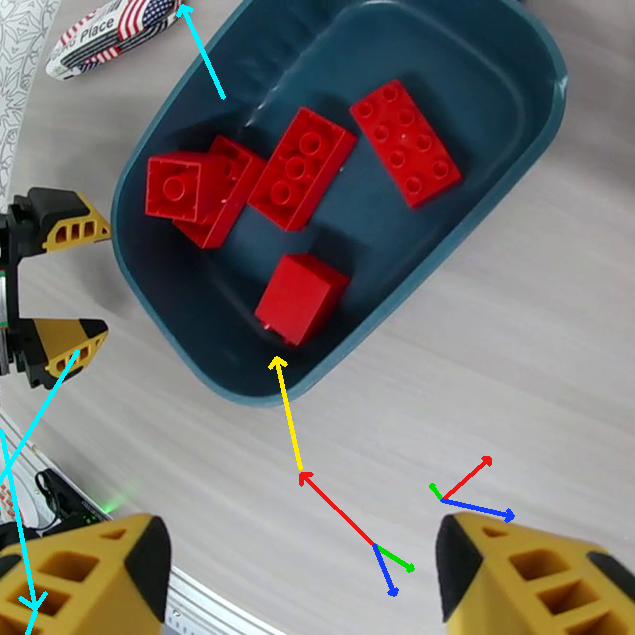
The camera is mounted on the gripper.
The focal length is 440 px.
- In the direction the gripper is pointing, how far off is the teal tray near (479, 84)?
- 0.175 m.
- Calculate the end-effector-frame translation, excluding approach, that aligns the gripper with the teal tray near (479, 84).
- Right by 0.089 m; up by 0.109 m.
